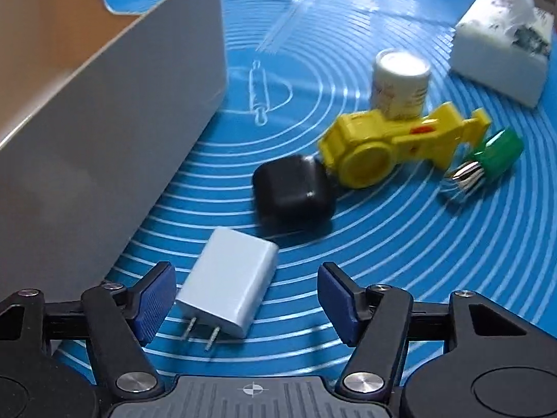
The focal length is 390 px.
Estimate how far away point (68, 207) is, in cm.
14.6
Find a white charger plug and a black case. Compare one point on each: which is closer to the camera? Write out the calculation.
White charger plug: at (229, 284), depth ~ 17.1 cm
Black case: at (293, 197), depth ~ 20.0 cm
Depths: 17.1 < 20.0
Closer: white charger plug
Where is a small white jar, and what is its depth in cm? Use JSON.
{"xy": [402, 83], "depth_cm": 20.4}
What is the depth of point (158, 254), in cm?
20.8
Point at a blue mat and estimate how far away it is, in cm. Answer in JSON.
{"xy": [409, 233], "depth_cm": 20.4}
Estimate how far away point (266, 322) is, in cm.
17.8
